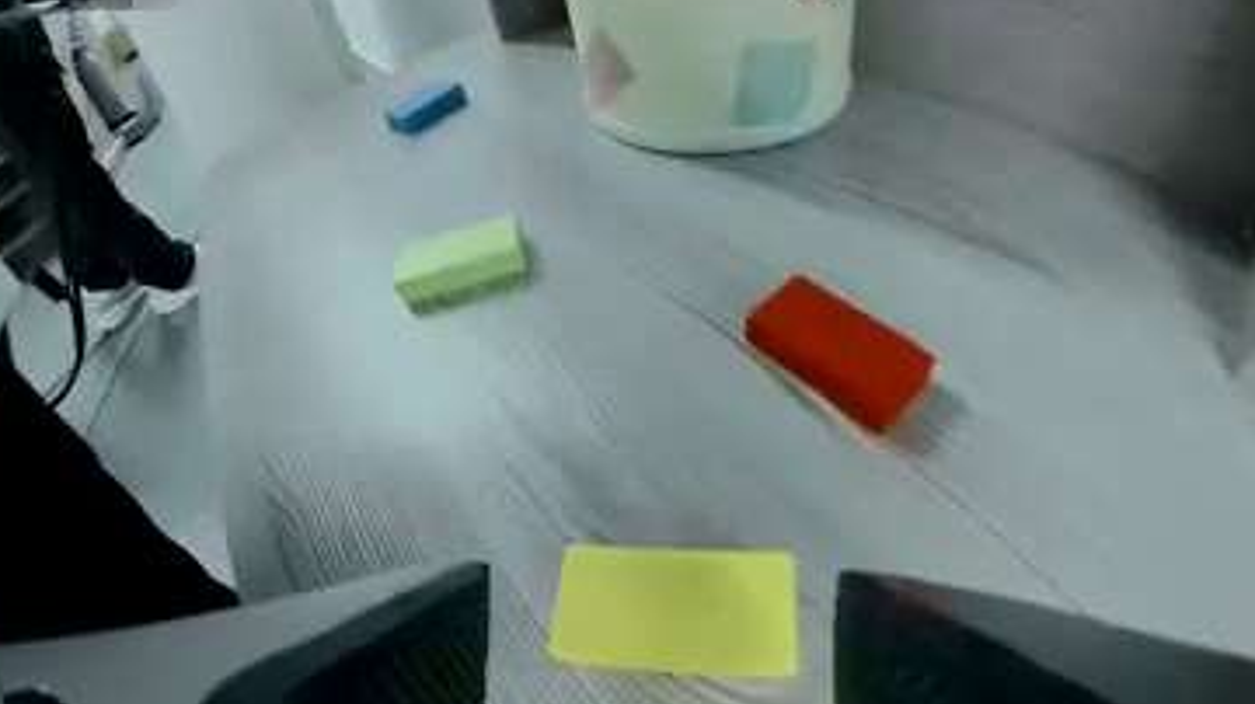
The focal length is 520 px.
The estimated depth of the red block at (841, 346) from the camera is 17 cm.
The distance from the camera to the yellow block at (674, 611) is 12 cm.
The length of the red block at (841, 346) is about 6 cm.
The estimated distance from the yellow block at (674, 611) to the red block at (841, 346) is 10 cm.
